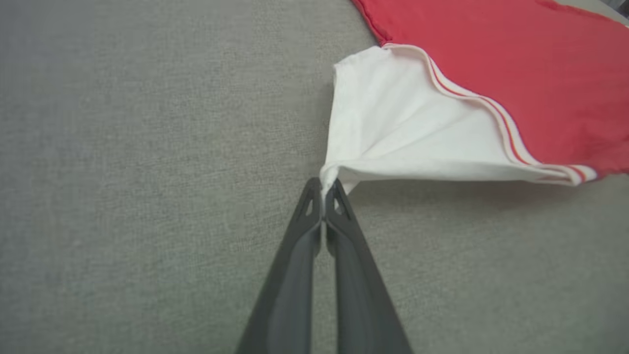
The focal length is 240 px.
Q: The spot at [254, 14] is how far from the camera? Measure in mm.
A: About 215 mm from the camera.
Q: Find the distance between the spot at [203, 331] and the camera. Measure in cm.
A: Roughly 11.2 cm.
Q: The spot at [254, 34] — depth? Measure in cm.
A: 20.0 cm.
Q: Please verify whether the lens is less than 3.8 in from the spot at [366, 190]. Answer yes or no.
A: No.
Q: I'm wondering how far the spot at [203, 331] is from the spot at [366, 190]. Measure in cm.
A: I'd say 11.3 cm.
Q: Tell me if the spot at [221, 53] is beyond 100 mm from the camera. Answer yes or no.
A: Yes.
